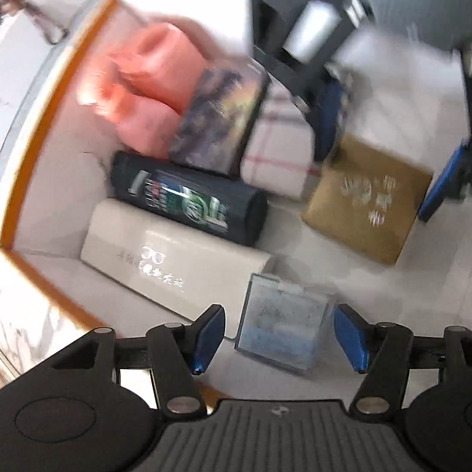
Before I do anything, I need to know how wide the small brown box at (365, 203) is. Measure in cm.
Best guess: 5.8 centimetres.
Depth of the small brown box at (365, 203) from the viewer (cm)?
It's 17.5 centimetres away.
